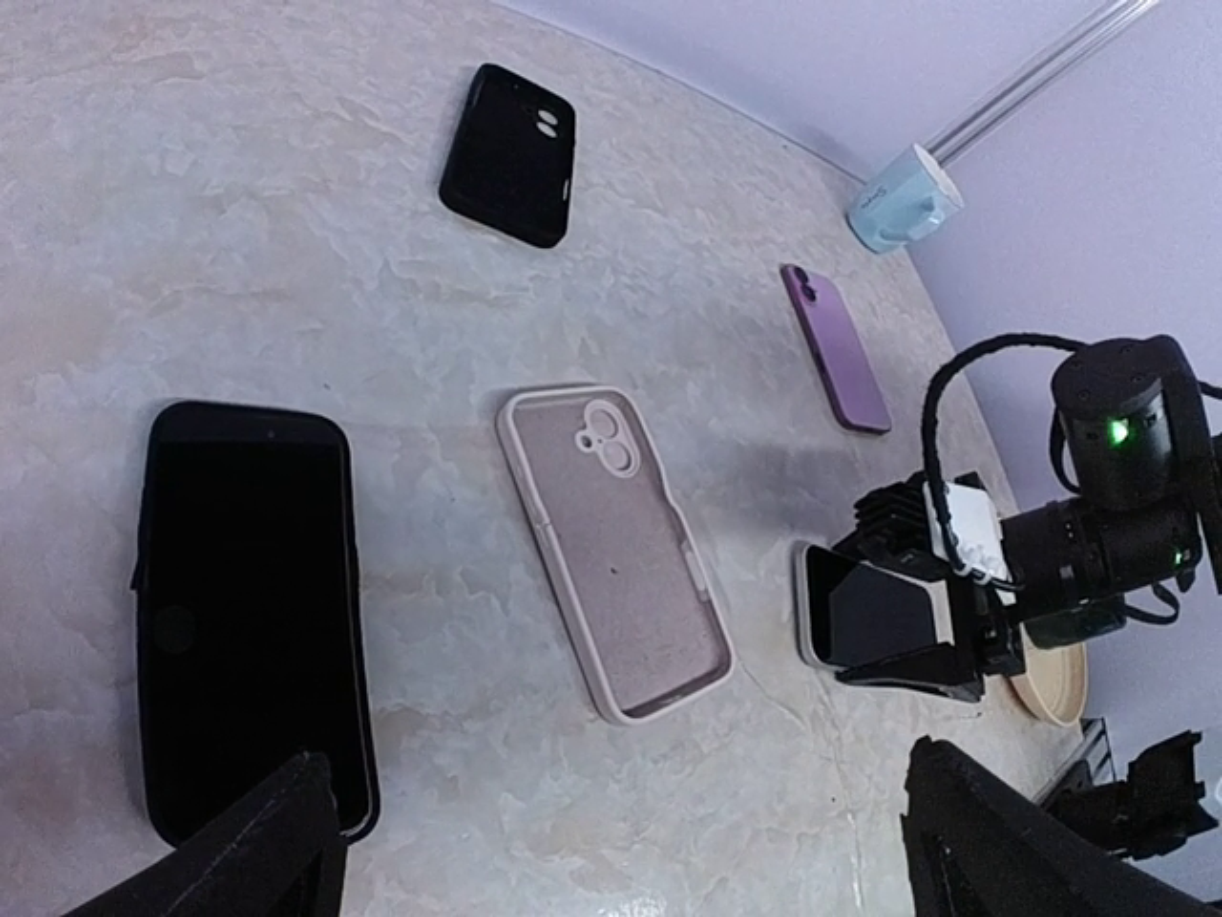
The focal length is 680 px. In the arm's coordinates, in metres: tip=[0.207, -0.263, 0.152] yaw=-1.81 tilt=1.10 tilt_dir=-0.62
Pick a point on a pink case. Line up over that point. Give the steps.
Pink case: pixel (625, 572)
Going straight down, the gripper lands at: (377, 795)
Offset right in the image ≈ 0.107 m
Offset up in the image ≈ 0.103 m
Image right, in the arm's axes = (cos(yaw), sin(yaw)) = (cos(-1.81), sin(-1.81)) = (-0.237, -0.972)
Image up, in the arm's axes = (-sin(yaw), cos(yaw)) = (0.972, -0.237)
Move = offset right * image right + offset up * image up = 0.107 * (-0.237, -0.972) + 0.103 * (0.972, -0.237) = (0.075, -0.128) m
Target = tip + move = (0.207, -0.263) + (0.075, -0.128) = (0.282, -0.391) m
Distance to move = sqrt(0.075^2 + (-0.128)^2) = 0.148 m
Lined up before moving (within 0.02 m)? 0.148 >= 0.02, so no
